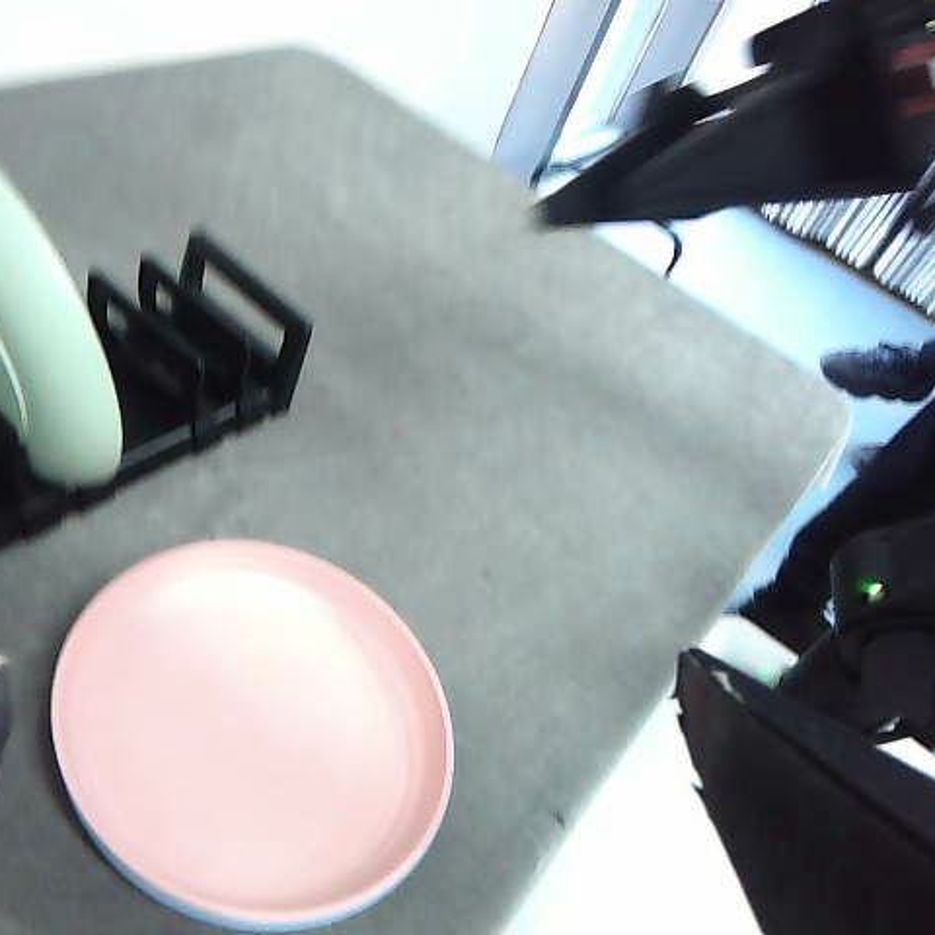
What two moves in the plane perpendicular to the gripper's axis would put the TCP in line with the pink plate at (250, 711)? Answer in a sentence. The alignment correction needed for the pink plate at (250, 711) in gripper coordinates is 5cm to the left and 21cm down.
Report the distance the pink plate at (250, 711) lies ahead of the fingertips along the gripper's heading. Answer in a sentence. For the fingertips to be even with the pink plate at (250, 711), the arm must advance 29cm.
